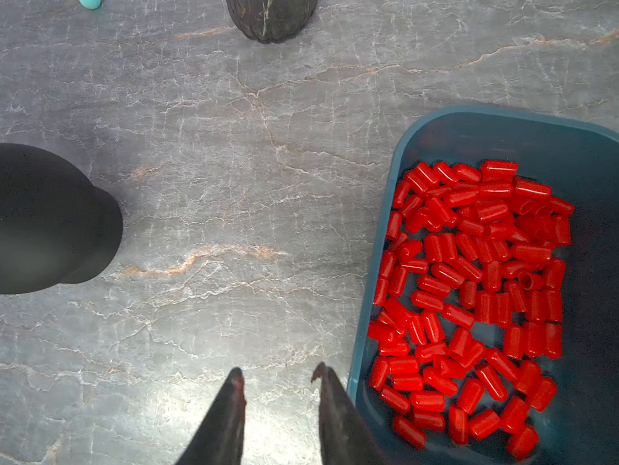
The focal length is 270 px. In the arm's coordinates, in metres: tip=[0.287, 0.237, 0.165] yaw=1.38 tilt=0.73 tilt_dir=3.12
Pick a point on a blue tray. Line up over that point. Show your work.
Blue tray: pixel (599, 428)
Spot straight below the gripper: (305, 339)
Error right in the image ≈ 0.186 m
Error up in the image ≈ -0.042 m
Image right, in the arm's axes = (cos(yaw), sin(yaw)) = (cos(1.38), sin(1.38)) = (0.190, 0.982)
Image up, in the arm's axes = (-sin(yaw), cos(yaw)) = (-0.982, 0.190)
Move = error right · image right + error up · image up = 0.186 · (0.190, 0.982) + (-0.042) · (-0.982, 0.190) = (0.077, 0.175) m
New position = tip + move = (0.287, 0.237) + (0.077, 0.175) = (0.364, 0.412) m
Length of the move = √(0.077² + 0.175²) = 0.191 m
Lined up to begin with (within 0.02 m)? 0.191 ≥ 0.02, so no
